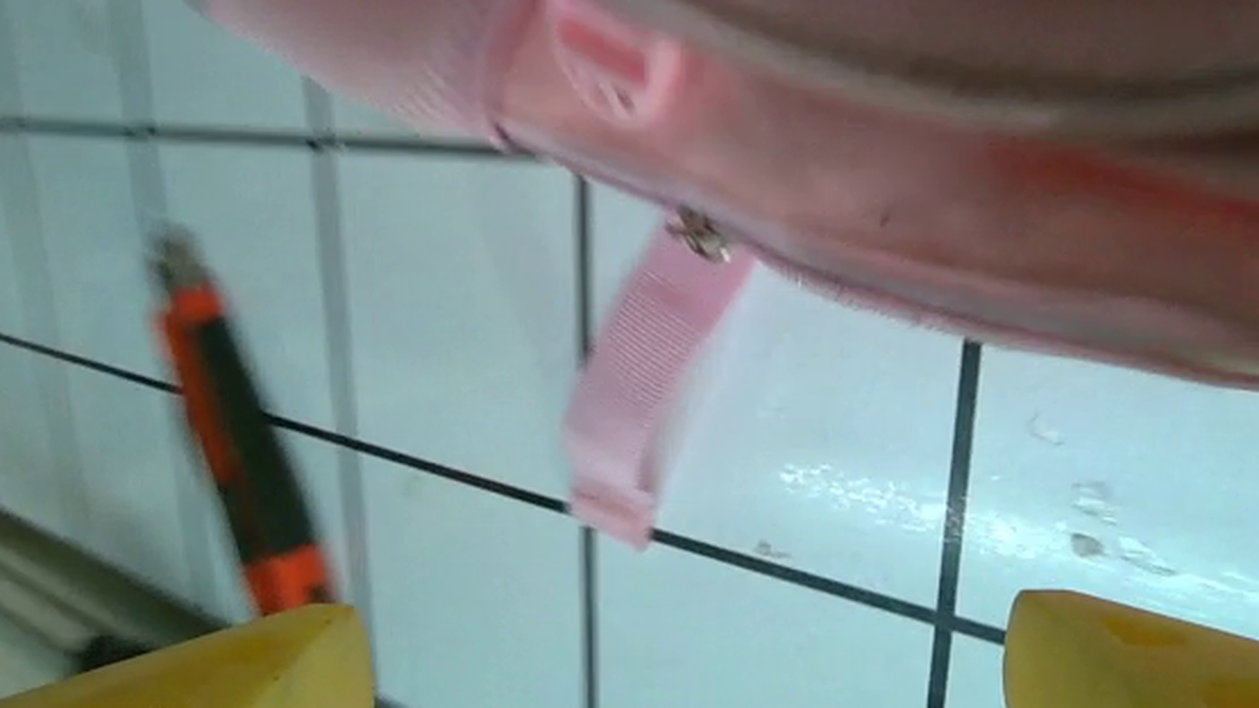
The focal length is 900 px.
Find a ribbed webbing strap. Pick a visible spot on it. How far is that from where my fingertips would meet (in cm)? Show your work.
Where the fingertips would meet: pixel (681, 649), depth ≈ 9.3 cm
Ribbed webbing strap: pixel (643, 380), depth ≈ 23.1 cm
Forward = object depth − fingertip depth = 23.1 − 9.3 = 13.8 cm
Right of the fingertips ≈ -0.7 cm
Down from the fingertips ≈ -1.8 cm
Straight-line distance = √(forward² + right² + down²) = √(13.8² + (-0.7)² + (-1.8)²) = 13.9 cm
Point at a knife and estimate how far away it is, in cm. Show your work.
Position in the image: (234, 423)
Edges: (193, 436), (264, 410)
Span in the image = √((264 − 193)² + (436 − 410)²) = 76 px
Actual span ≈ 2.8 cm
Distance = focal length × actual span ÷ span in the image = 900 × 2.8 ÷ 76 = 33.2 cm
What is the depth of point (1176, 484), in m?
0.172
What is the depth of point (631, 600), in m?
0.252
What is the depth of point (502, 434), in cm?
26.4
